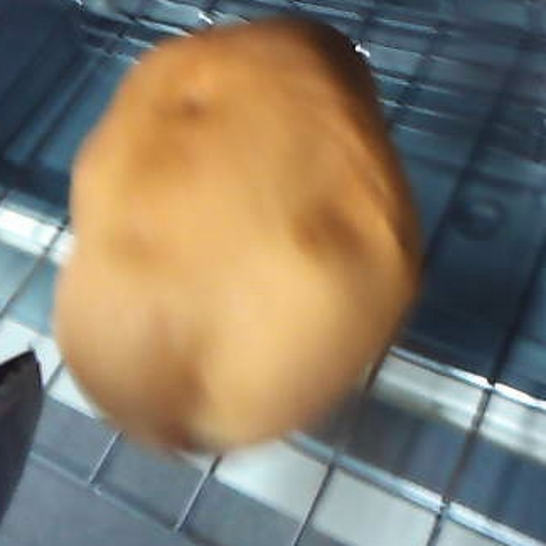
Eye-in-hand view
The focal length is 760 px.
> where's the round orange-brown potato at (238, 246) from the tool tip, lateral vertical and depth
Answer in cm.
1.3 to the left, then 2.4 up, then 0.1 back
